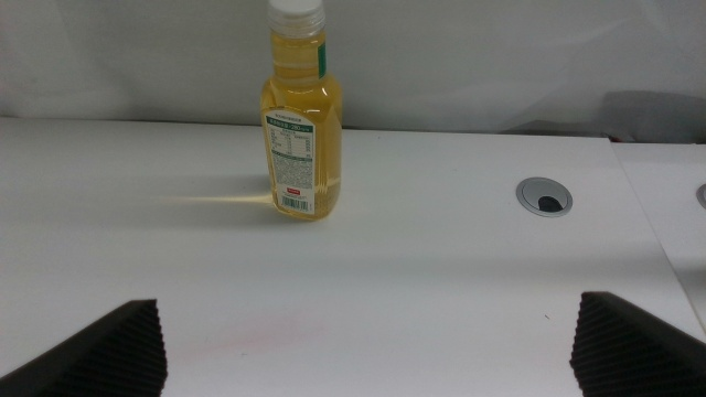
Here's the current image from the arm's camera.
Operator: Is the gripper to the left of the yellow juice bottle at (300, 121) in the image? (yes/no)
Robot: No.
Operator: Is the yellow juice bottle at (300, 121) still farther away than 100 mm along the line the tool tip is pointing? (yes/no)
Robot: Yes.
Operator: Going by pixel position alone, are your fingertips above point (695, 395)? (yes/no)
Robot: Yes.
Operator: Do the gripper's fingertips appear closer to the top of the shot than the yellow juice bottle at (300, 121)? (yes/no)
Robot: No.
